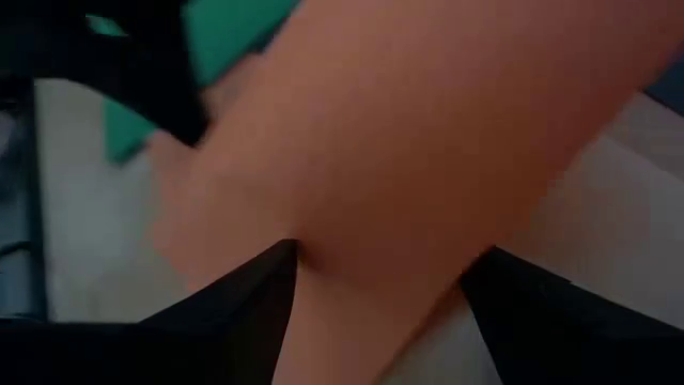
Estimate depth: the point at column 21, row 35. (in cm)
13.4 centimetres

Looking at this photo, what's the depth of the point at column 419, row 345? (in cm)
10.8 centimetres

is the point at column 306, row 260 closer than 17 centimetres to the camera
Yes

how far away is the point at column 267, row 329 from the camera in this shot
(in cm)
7.7 centimetres

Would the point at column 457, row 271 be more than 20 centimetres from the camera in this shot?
No

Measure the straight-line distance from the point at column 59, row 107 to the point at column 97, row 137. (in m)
0.096 metres

